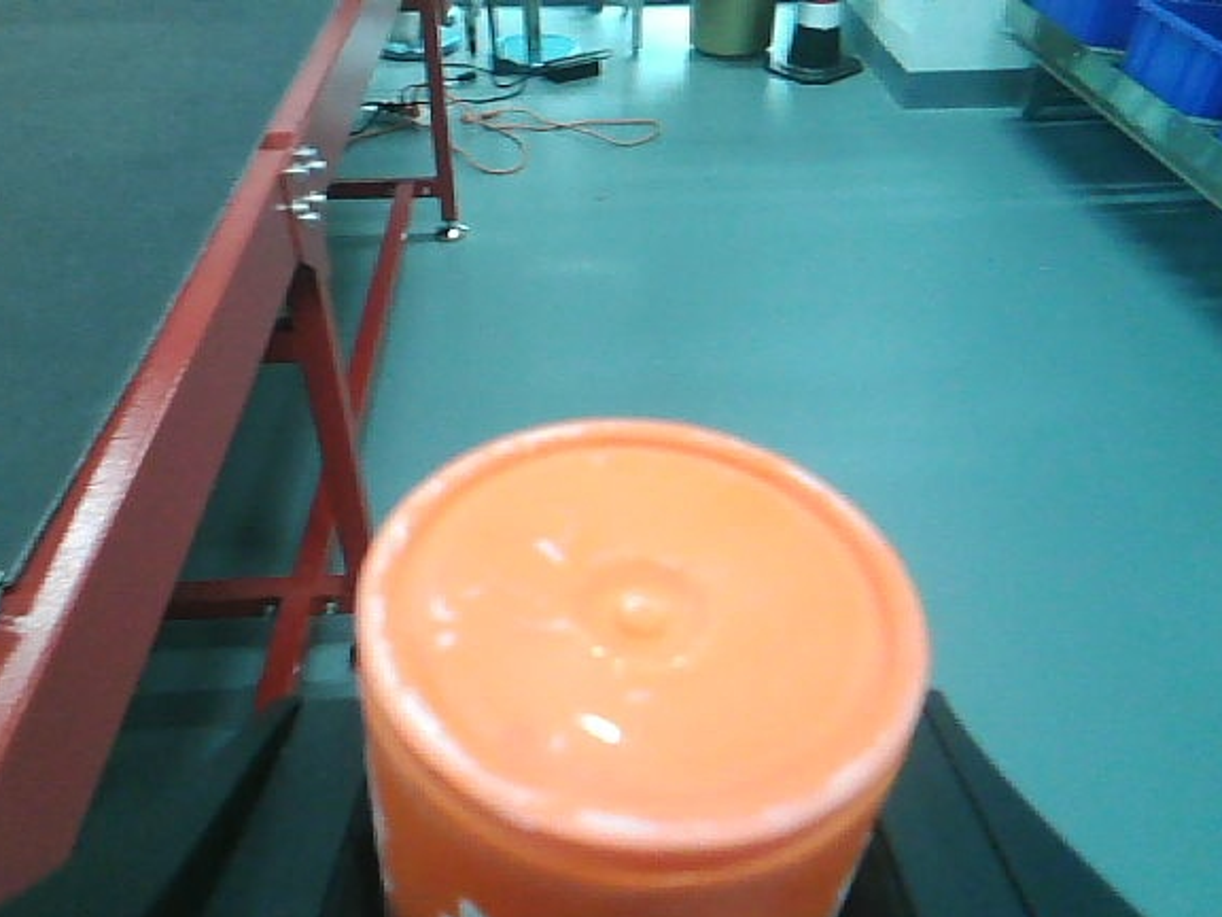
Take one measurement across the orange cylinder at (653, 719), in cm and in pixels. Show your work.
True size ~ 4.5 cm
Edge pixels: (365, 719), (915, 719)
Size in pixels = 915 - 365 = 550 px
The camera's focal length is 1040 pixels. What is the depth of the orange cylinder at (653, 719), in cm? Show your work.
Distance from the camera = focal length * true size / size in pixels = 1040 * 4.5 / 550 = 8.5 cm
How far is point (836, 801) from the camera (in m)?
0.080
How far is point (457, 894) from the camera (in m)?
0.088
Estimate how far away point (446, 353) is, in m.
2.118
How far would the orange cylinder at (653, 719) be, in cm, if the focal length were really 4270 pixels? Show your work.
Distance from the camera = focal length * true size / size in pixels = 4270 * 4.5 / 550 = 34.9 cm
